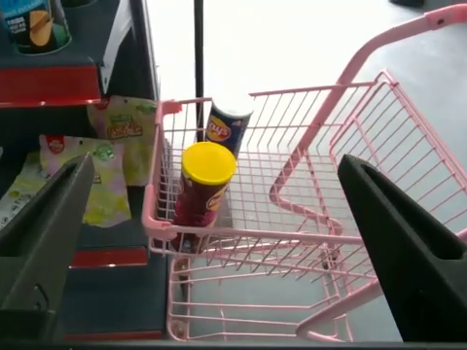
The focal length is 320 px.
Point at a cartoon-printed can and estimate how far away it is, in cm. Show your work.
Pixel: (232, 105)
Edges: (210, 114), (245, 127)
Span in the image = sqrt((245 - 210)**2 + (127 - 114)**2) = 37 px
Physical span ~ 5.8 cm
Depth = focal length * physical span / span in the image = 320 * 5.8 / 37 = 50.2 cm
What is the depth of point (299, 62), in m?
2.135
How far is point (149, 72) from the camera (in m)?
0.687
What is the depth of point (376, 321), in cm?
105.2
